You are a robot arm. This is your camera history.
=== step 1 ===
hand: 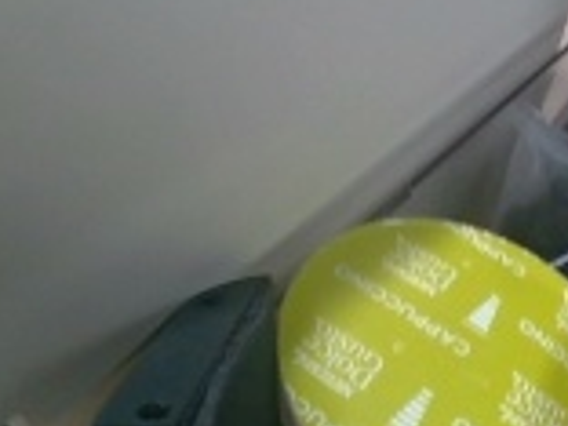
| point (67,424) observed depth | 8.1 cm |
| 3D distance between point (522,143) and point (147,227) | 9.2 cm |
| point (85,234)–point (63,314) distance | 0.9 cm |
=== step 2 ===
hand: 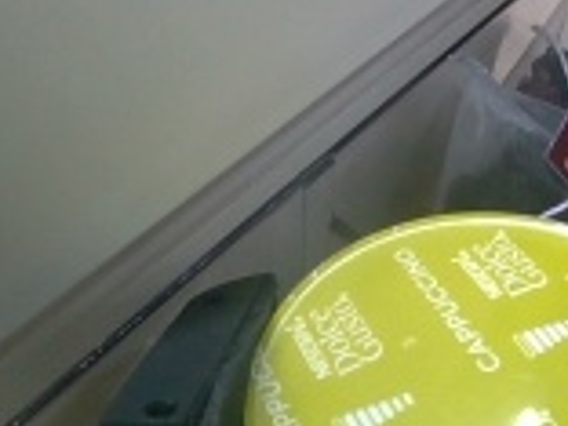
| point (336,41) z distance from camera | 11.5 cm |
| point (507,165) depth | 14.4 cm |
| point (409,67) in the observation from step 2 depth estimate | 13.9 cm |
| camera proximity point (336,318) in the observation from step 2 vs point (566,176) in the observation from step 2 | Point (336,318) in the observation from step 2 |
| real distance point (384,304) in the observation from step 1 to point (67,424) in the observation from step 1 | 3.7 cm |
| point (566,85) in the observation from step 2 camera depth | 15.8 cm |
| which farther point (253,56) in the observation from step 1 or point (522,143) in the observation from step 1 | Point (522,143) in the observation from step 1 |
